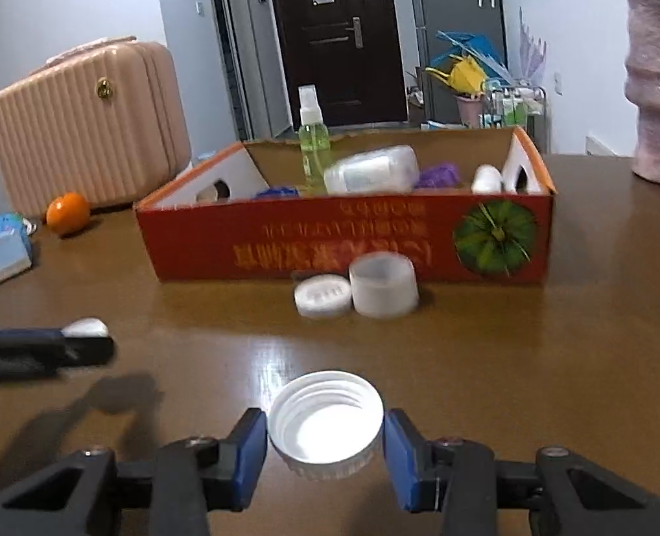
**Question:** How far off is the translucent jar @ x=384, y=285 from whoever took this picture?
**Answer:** 311 millimeters

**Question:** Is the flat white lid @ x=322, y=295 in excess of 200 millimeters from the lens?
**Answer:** yep

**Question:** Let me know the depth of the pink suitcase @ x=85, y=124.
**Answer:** 597 millimeters

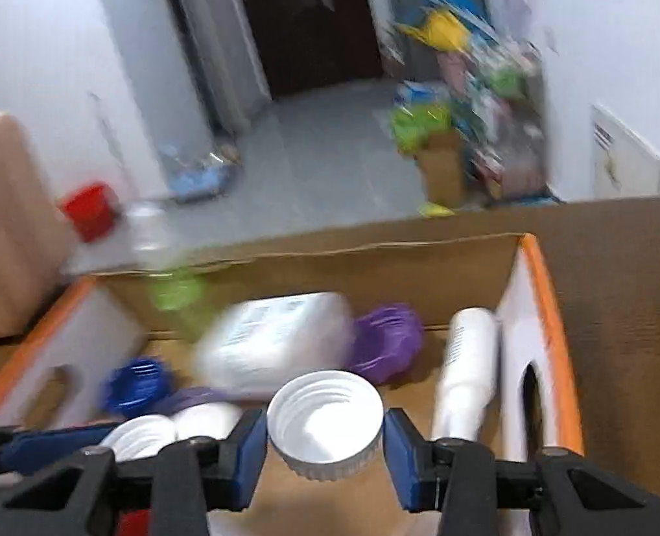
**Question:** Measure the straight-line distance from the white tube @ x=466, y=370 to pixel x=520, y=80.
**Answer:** 1681 millimeters

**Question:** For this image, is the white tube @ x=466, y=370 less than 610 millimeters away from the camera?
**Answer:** yep

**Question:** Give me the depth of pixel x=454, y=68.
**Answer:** 2270 millimeters

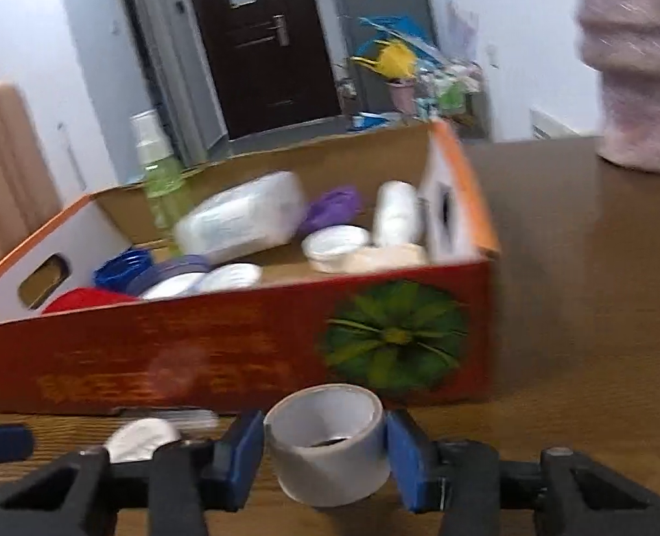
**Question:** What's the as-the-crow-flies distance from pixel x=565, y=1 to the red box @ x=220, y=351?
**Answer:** 1116 millimeters

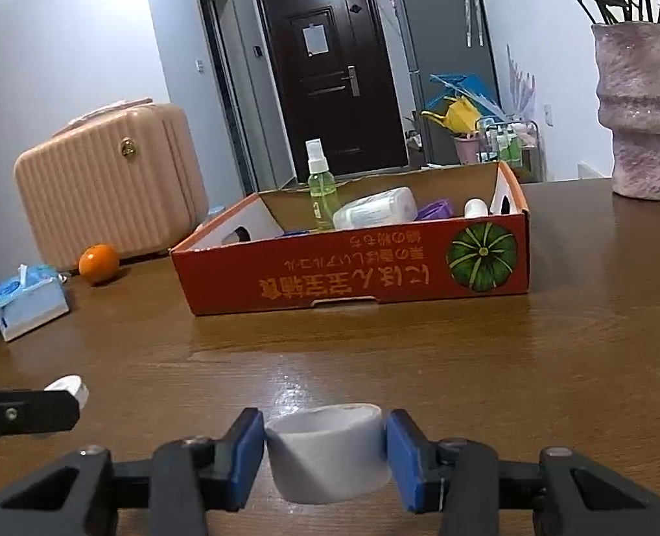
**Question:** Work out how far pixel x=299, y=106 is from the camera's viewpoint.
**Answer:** 4883 millimeters

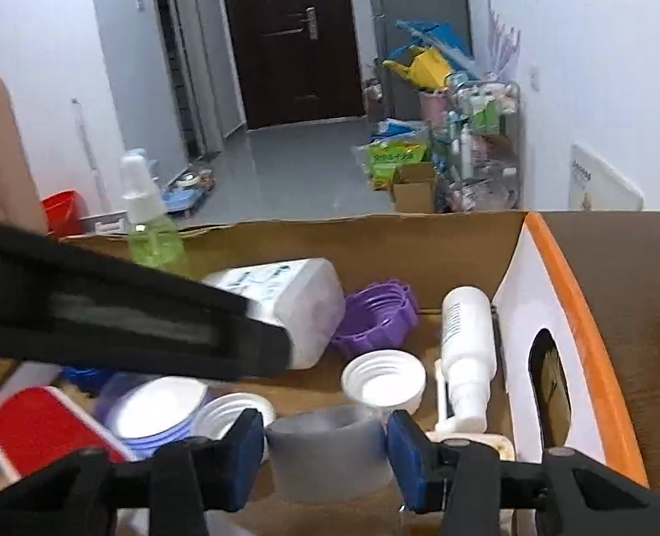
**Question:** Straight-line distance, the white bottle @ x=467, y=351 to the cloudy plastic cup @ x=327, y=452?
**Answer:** 124 millimeters

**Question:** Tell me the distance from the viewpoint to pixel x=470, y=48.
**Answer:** 2485 millimeters

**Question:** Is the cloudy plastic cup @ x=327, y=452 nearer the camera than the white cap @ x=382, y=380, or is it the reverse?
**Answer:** the cloudy plastic cup

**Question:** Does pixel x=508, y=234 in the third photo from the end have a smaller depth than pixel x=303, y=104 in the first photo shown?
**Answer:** yep

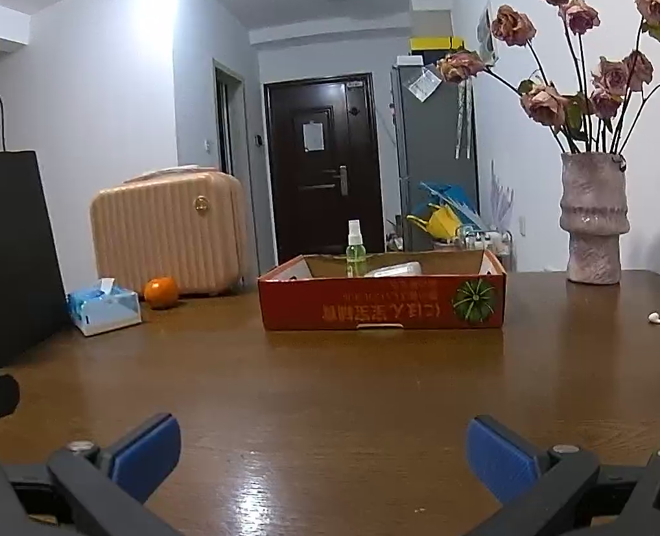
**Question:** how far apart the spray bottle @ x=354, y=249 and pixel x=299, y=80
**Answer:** 4720 millimeters

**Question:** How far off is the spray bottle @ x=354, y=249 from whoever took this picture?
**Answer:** 810 millimeters

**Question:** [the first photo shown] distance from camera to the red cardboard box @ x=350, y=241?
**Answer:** 347 millimeters

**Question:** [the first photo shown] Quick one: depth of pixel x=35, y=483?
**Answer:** 74 millimeters

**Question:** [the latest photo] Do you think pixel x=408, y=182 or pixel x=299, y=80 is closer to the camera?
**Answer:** pixel x=408, y=182

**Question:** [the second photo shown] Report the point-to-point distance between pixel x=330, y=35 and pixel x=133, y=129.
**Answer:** 2448 millimeters

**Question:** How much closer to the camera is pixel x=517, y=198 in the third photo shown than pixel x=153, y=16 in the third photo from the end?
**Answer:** 2236 millimeters

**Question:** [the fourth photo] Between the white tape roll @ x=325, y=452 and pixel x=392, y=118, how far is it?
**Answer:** 4950 millimeters

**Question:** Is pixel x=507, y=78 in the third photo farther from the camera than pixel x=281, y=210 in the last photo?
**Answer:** nope

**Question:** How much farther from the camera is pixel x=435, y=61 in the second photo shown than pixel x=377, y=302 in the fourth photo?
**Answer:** 2152 millimeters

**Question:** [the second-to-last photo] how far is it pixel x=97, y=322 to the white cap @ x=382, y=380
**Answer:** 172 millimeters

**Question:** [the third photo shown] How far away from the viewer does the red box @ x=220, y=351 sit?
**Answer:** 195 millimeters

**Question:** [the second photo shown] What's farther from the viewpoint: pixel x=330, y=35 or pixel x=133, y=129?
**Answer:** pixel x=330, y=35

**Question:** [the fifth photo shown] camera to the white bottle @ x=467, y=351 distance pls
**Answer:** 230 millimeters

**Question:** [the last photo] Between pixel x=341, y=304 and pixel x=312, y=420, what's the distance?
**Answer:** 254 millimeters

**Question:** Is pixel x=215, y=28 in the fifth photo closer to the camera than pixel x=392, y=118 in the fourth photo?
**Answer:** yep

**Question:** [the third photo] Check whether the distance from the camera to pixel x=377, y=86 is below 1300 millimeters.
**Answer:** nope

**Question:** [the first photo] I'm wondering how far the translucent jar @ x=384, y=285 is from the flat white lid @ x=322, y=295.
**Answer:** 48 millimeters

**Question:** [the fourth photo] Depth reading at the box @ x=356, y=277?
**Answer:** 413 millimeters

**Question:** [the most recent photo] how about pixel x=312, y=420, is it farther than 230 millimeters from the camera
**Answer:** yep

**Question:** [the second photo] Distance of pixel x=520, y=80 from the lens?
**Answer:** 1609 millimeters

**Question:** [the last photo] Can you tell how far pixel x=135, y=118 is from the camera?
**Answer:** 3043 millimeters

